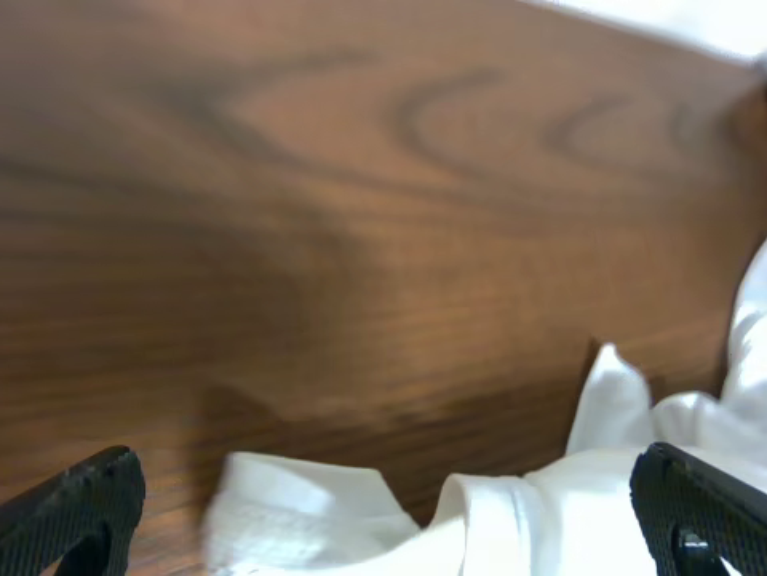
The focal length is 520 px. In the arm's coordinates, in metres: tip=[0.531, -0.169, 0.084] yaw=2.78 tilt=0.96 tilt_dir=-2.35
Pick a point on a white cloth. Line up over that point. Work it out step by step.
White cloth: at (302, 517)
Spot straight below the gripper: (264, 482)
Gap right in the picture ≈ 0.011 m
Gap up in the picture ≈ -0.009 m
Picture right, in the arm's axes = (cos(yaw), sin(yaw)) = (cos(2.78), sin(2.78)) = (-0.935, 0.354)
Picture up, in the arm's axes = (-sin(yaw), cos(yaw)) = (-0.354, -0.935)
Move = gap right × picture right + gap up × picture up = 0.011 × (-0.935, 0.354) + (-0.009) × (-0.354, -0.935) = (-0.007, 0.012) m
Goal = tip + move = (0.531, -0.169) + (-0.007, 0.012) = (0.524, -0.157) m
Length of the move = √((-0.007)² + 0.012²) = 0.014 m
Lined up to begin with (within 0.02 m)? 0.014 < 0.02, so yes
